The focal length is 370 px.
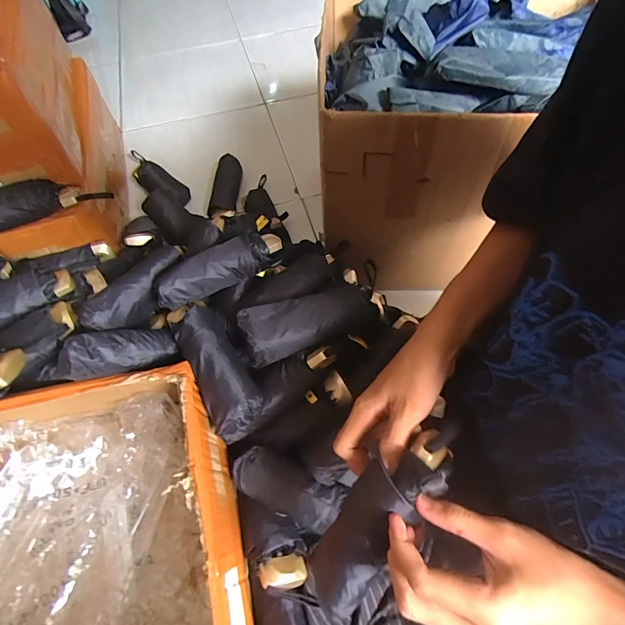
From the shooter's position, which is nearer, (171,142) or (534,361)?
(534,361)

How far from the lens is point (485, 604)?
0.713 ft

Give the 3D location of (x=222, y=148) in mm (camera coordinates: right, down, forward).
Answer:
(-231, -419, 950)

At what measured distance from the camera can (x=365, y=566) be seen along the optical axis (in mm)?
290

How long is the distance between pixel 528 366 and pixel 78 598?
1.845 feet

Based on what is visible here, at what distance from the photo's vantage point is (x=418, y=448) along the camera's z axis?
0.274 m

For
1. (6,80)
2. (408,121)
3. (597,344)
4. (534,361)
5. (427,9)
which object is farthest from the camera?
(427,9)

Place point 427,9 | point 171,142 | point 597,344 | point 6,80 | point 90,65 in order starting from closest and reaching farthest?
1. point 597,344
2. point 6,80
3. point 427,9
4. point 171,142
5. point 90,65

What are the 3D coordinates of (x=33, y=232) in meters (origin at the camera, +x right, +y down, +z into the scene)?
(-0.413, -0.119, 0.549)

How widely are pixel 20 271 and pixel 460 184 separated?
59.5cm

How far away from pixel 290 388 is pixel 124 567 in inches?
12.27

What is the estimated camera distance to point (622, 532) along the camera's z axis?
0.211 metres

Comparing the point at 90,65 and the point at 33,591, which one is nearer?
the point at 33,591

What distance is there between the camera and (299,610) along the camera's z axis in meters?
0.384

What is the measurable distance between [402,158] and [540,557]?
1.322 ft

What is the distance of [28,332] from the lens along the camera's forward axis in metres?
0.442

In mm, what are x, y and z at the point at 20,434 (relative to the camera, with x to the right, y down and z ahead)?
(-397, 166, 504)

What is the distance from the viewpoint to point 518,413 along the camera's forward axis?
0.285 metres

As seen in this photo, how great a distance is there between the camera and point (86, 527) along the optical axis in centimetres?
48.4

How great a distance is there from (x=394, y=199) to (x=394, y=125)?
4.11 inches

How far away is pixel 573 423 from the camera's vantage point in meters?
0.248

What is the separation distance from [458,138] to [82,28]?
53.45 inches

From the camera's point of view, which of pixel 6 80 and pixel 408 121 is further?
pixel 6 80
